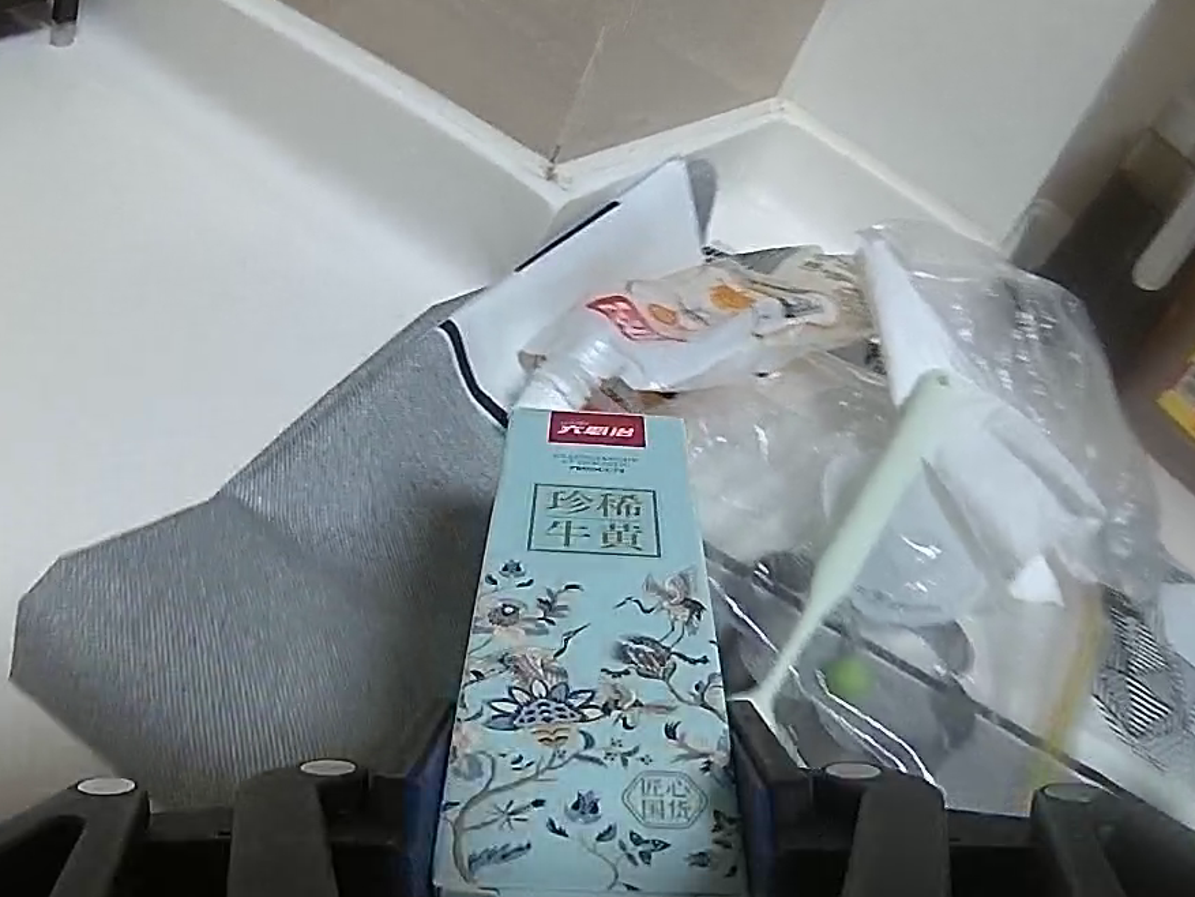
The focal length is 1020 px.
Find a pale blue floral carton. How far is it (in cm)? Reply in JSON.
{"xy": [589, 751], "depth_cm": 13.1}
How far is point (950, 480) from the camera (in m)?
0.336
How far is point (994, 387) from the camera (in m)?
0.351
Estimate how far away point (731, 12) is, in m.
0.399
